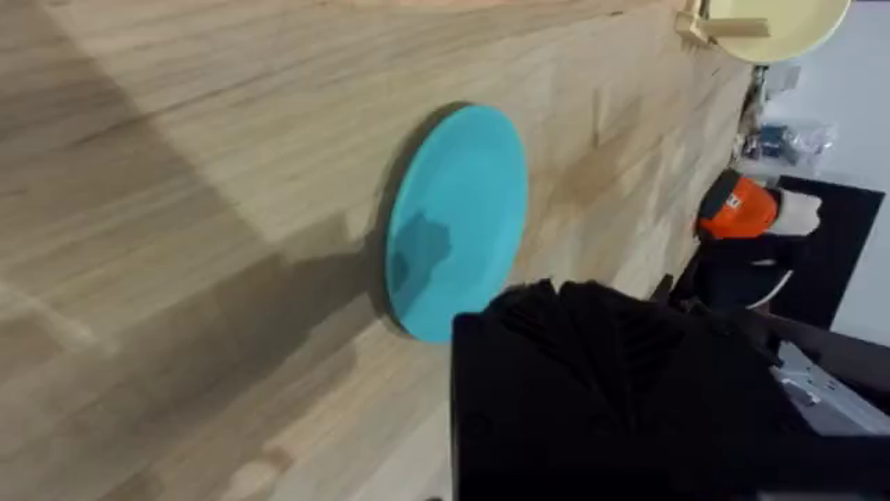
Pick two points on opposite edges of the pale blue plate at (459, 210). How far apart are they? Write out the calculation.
True size ≈ 11.2 cm
Edges: (421, 338), (492, 108)
Size in pixels = √((492 - 421)² + (338 - 108)²) = 241 px
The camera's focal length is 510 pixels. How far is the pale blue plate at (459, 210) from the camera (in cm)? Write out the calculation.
Distance from the camera = focal length × true size / size in pixels = 510 × 11.2 / 241 = 23.7 cm
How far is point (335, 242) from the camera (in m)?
0.187
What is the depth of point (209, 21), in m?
0.130
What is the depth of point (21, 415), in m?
0.119
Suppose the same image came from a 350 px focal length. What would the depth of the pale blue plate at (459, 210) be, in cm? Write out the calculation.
Distance from the camera = focal length × true size / size in pixels = 350 × 11.2 / 241 = 16.3 cm
